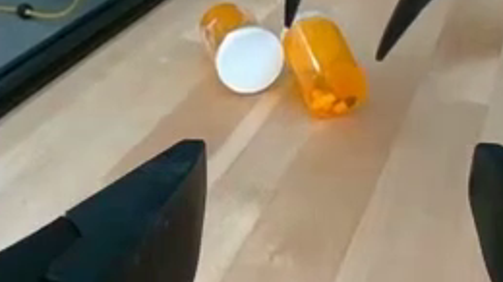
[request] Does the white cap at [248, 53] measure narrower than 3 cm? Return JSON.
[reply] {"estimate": false}
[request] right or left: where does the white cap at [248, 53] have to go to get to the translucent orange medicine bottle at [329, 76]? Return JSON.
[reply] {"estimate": "right"}
